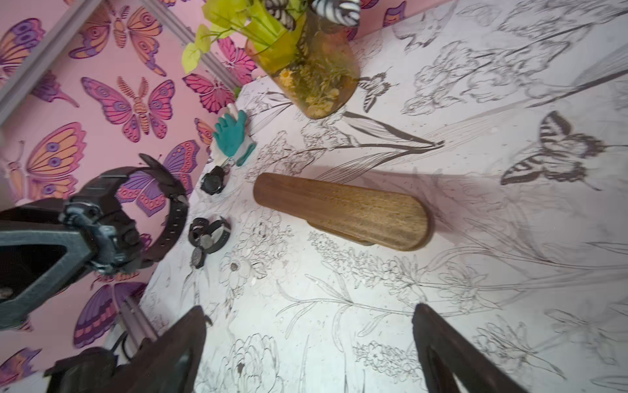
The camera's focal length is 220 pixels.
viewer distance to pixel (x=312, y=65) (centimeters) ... 37
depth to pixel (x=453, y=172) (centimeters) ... 27
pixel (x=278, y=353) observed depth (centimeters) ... 31
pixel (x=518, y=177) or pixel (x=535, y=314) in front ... pixel (x=535, y=314)
